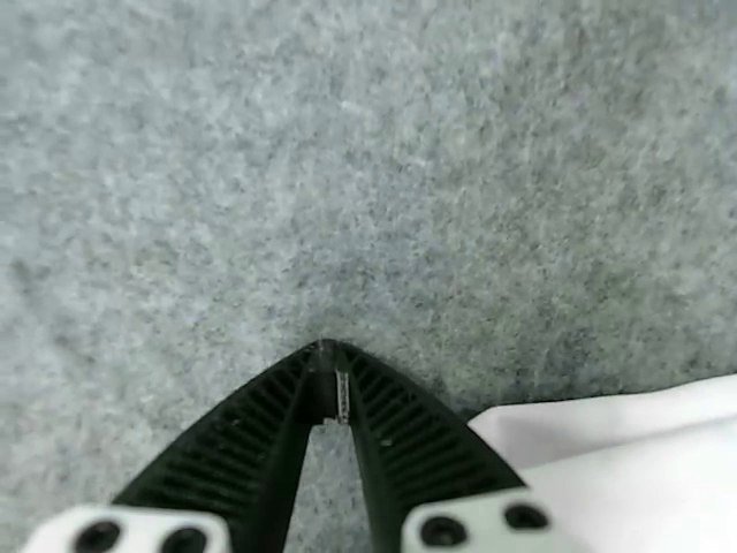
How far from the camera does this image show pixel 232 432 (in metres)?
0.09

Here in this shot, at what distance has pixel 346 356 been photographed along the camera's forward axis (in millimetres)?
114

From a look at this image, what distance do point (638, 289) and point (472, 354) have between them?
0.04 metres

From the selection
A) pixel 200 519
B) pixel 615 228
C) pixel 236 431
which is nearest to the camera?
pixel 200 519

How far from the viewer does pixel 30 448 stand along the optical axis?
11.5 centimetres

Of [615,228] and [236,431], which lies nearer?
[236,431]

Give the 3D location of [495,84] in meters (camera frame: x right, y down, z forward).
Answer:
(0.029, -0.038, 0.107)

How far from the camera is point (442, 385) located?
0.12 m

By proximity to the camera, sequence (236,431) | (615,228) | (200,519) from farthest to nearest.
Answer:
(615,228) > (236,431) > (200,519)

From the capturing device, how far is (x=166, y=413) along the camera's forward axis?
0.379 feet

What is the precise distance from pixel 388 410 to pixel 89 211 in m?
0.07

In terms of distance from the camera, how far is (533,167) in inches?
4.39

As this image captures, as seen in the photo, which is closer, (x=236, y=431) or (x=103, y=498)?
(x=236, y=431)

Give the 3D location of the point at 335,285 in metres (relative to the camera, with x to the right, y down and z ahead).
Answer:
(-0.004, 0.003, 0.113)

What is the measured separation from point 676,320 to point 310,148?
9.3 cm

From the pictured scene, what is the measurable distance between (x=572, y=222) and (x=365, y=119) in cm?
5.1

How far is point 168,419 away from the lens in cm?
11.6

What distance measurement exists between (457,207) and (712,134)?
0.06m

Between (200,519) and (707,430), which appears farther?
(707,430)

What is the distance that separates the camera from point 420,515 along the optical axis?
7.4 cm

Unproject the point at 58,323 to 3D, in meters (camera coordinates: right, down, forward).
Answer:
(-0.062, 0.011, 0.110)

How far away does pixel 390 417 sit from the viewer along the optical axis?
9.8cm

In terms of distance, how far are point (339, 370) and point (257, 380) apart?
17mm
